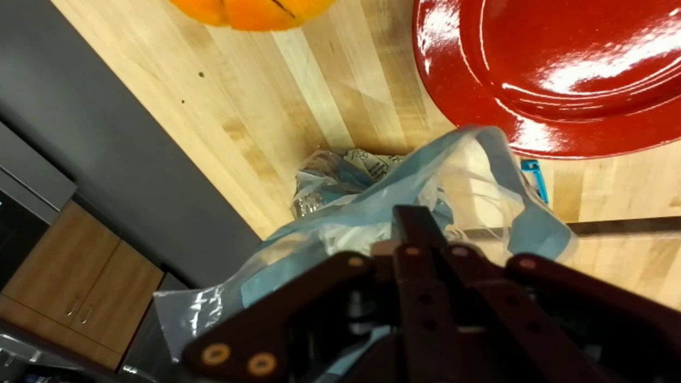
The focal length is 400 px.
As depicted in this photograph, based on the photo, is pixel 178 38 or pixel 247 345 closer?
pixel 247 345

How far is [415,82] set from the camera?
0.35 m

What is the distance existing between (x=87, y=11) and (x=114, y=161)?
90.86 inches

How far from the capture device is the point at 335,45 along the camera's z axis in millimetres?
333

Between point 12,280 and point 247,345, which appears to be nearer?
point 247,345

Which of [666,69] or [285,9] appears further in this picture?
[666,69]

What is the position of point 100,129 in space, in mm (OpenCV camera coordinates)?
(-1298, -335, 2179)

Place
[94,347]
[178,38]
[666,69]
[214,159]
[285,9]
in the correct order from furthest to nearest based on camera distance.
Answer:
1. [94,347]
2. [214,159]
3. [178,38]
4. [666,69]
5. [285,9]

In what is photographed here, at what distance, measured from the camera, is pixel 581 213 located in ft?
1.43

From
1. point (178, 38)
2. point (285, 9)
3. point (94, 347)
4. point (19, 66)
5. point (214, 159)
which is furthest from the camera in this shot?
point (94, 347)

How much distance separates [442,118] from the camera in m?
0.37

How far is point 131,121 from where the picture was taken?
209.2 cm

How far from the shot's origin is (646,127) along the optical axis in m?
0.32

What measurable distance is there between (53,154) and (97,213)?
606mm

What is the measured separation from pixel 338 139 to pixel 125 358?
336.3cm

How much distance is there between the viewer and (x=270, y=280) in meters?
0.22

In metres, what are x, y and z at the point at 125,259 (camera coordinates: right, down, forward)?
(-1.618, 0.515, 3.030)

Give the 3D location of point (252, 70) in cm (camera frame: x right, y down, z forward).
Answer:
(-8.1, -11.1, 36.9)

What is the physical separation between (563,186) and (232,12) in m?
0.36

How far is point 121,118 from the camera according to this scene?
2081mm

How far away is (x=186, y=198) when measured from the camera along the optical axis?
8.378 feet

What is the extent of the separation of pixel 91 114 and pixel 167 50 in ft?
6.85

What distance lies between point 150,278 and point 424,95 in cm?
339.9
